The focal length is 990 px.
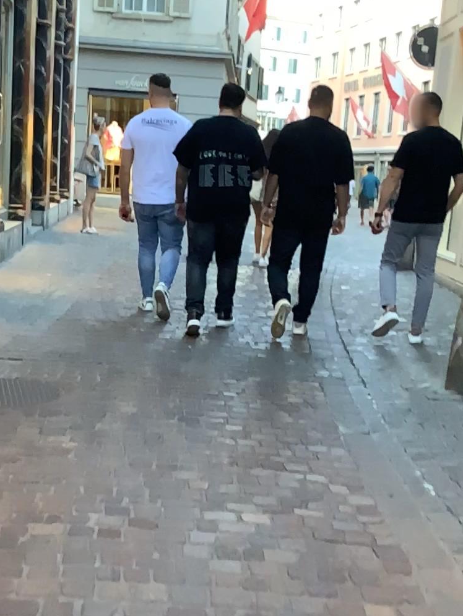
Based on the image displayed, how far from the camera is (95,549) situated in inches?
121

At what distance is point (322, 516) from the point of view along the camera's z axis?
11.8 feet

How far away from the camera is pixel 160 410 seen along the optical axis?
4717 millimetres

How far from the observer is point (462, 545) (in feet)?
11.2
